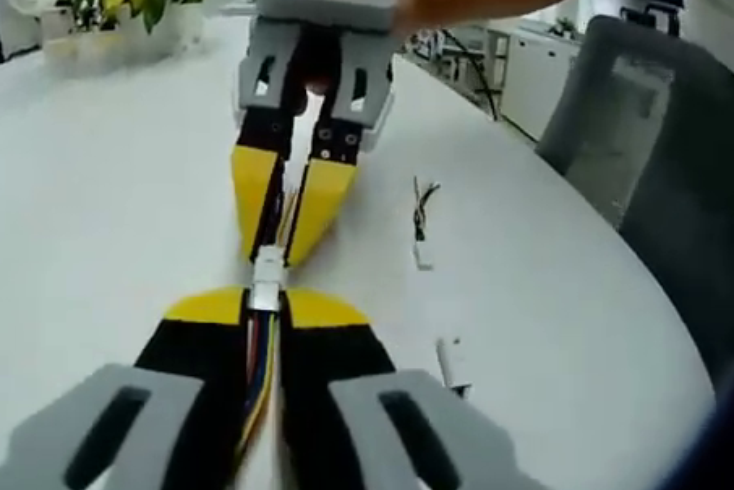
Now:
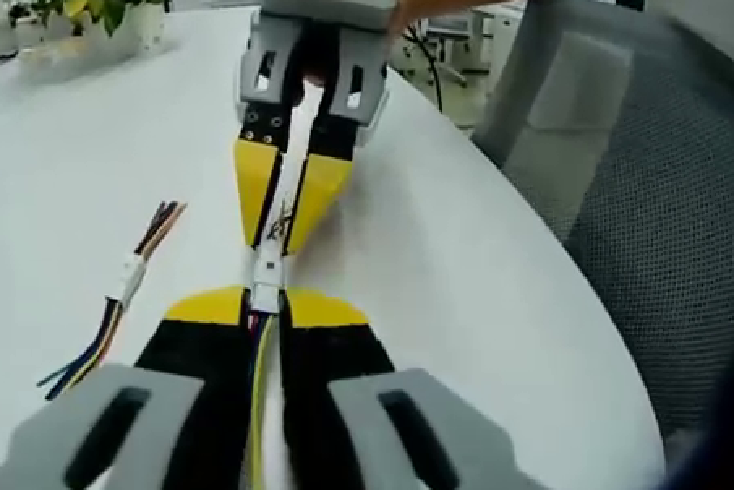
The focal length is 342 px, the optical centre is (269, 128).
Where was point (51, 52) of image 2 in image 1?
[79, 46]
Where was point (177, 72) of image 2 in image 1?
[223, 74]
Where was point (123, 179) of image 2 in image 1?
[203, 184]
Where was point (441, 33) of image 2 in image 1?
[456, 51]
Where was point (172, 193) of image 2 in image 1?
hidden
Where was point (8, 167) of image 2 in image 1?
[47, 164]
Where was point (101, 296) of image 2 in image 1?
hidden
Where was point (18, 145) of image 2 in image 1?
[55, 139]
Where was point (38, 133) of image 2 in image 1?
[77, 128]
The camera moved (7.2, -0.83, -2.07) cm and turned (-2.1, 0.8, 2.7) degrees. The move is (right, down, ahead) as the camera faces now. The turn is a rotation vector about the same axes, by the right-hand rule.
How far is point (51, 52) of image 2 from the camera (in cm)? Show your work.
Match in image 1: (79, 46)
Lens distortion: too large to triangulate
Depth ≈ 60.1 cm
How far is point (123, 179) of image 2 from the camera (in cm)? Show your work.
Match in image 1: (203, 184)
Lens distortion: too large to triangulate
Depth ≈ 26.7 cm
